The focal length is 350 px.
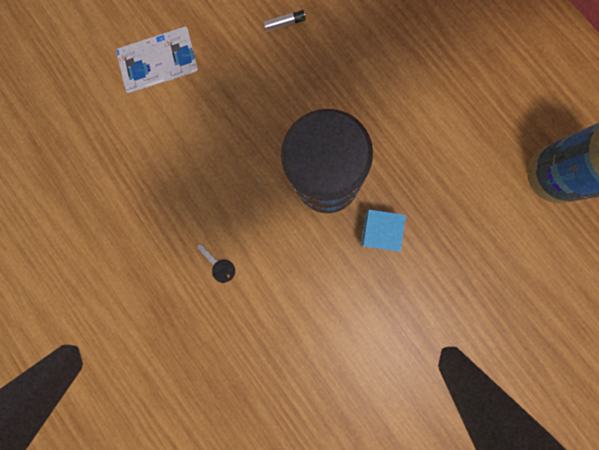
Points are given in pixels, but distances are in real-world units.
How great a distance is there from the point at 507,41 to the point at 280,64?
0.778 ft

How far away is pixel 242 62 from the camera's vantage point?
38.1cm

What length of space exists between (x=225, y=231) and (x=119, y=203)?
0.408ft

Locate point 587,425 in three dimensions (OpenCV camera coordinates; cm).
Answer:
(27.6, 19.1, 33.1)

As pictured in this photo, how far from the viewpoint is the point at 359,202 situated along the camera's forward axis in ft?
1.186

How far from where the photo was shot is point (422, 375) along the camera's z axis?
1.137 ft

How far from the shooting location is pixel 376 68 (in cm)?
36.8

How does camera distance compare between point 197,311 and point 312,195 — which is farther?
point 197,311

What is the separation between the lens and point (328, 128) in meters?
0.245

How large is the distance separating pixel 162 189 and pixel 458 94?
331mm

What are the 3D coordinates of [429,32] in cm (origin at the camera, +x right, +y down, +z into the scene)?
(13.7, -20.3, 36.5)

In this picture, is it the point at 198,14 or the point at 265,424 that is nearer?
the point at 265,424

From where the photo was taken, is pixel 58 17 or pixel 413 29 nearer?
pixel 413 29

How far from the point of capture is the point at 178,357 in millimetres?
369

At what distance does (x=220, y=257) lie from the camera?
0.371 meters

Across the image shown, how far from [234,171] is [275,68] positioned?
12.0cm

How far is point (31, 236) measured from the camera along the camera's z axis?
15.40 inches
